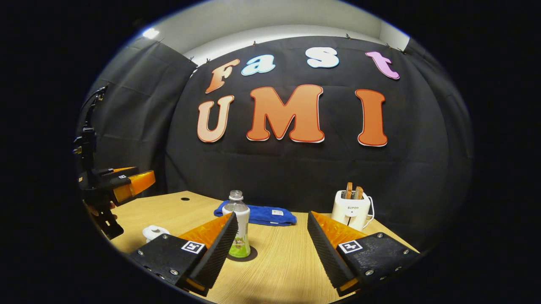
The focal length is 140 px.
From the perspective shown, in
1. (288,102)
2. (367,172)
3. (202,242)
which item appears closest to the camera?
(202,242)

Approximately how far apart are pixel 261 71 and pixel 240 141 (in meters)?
0.490

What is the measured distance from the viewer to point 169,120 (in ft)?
2.886

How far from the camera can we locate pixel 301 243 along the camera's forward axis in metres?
0.329

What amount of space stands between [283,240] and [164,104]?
131.5 cm

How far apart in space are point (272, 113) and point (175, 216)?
2.165 feet

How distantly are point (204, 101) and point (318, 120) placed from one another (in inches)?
30.31

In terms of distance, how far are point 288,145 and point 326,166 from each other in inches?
7.03

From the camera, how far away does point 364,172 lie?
441 millimetres

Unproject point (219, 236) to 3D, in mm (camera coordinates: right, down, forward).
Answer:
(-41, 74, 86)

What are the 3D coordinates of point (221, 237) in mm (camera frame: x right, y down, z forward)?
(-40, 74, 84)

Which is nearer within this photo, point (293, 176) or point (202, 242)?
point (202, 242)

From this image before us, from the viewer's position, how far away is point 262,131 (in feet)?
1.944

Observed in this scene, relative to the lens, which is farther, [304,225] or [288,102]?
[288,102]

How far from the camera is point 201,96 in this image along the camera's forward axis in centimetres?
83.1

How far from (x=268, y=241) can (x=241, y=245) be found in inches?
5.67

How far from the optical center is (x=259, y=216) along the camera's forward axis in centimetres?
49.4

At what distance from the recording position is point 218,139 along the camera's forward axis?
688 millimetres

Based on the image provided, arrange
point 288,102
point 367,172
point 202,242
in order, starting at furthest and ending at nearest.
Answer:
point 288,102 → point 367,172 → point 202,242

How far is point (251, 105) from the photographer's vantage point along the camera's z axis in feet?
2.077

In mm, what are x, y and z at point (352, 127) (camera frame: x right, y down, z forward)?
(319, -126, 455)

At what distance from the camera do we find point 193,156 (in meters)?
0.755

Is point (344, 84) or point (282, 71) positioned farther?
point (282, 71)
